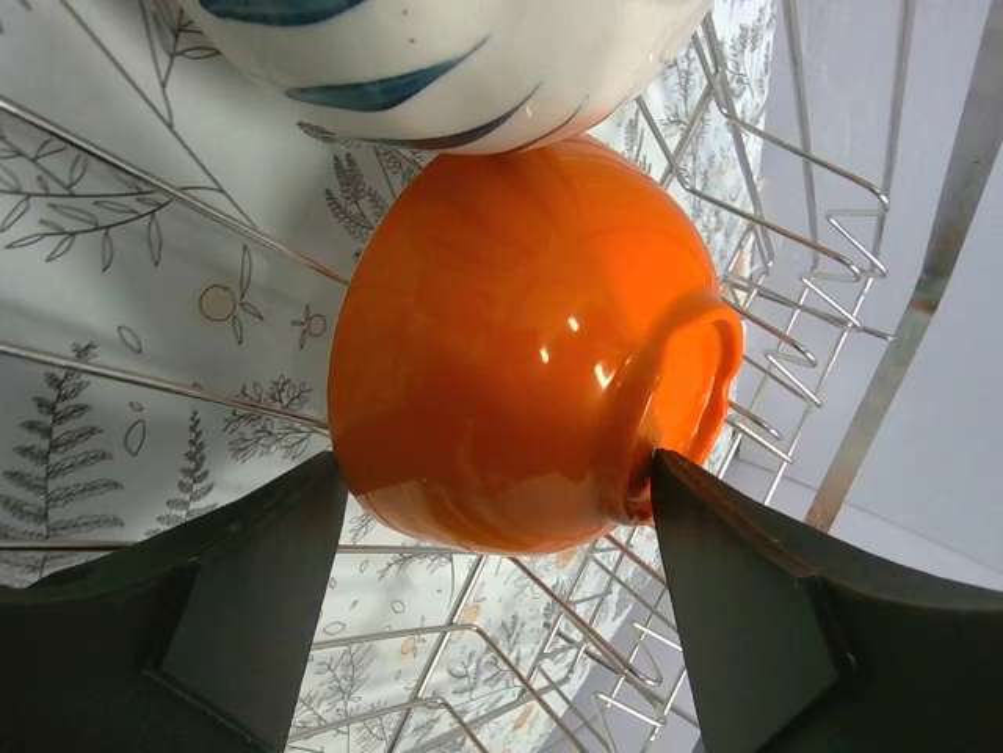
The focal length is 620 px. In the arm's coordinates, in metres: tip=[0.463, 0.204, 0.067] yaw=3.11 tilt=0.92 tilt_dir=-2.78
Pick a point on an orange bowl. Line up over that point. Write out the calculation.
Orange bowl: pixel (538, 333)
Going straight down, the gripper lands at: (496, 462)
Gap right in the image ≈ -0.009 m (measured parallel to the ground, though from here the point appears right of the landing spot)
Gap up in the image ≈ 0.045 m
Image right, in the arm's axes = (cos(yaw), sin(yaw)) = (cos(3.11), sin(3.11)) = (-1.000, 0.032)
Image up, in the arm's axes = (-sin(yaw), cos(yaw)) = (-0.032, -1.000)
Move = gap right · image right + gap up · image up = -0.009 · (-1.000, 0.032) + 0.045 · (-0.032, -1.000) = (0.008, -0.045) m
Goal = tip + move = (0.463, 0.204) + (0.008, -0.045) = (0.471, 0.159) m
Distance to move = √(0.008² + (-0.045)²) = 0.046 m
Lined up before moving (within 0.02 m)? 0.046 ≥ 0.02, so no
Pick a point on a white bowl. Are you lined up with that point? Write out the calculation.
White bowl: pixel (472, 77)
Going straight down, the gripper lands at: (496, 462)
Gap right in the image ≈ -0.022 m
Gap up in the image ≈ 0.086 m
Image right, in the arm's axes = (cos(yaw), sin(yaw)) = (cos(3.11), sin(3.11)) = (-1.000, 0.032)
Image up, in the arm's axes = (-sin(yaw), cos(yaw)) = (-0.032, -1.000)
Move = gap right · image right + gap up · image up = -0.022 · (-1.000, 0.032) + 0.086 · (-0.032, -1.000) = (0.019, -0.087) m
Goal = tip + move = (0.463, 0.204) + (0.019, -0.087) = (0.482, 0.117) m
Distance to move = √(0.019² + (-0.087)²) = 0.089 m
Lined up (within 0.02 m)? 0.089 ≥ 0.02, so no
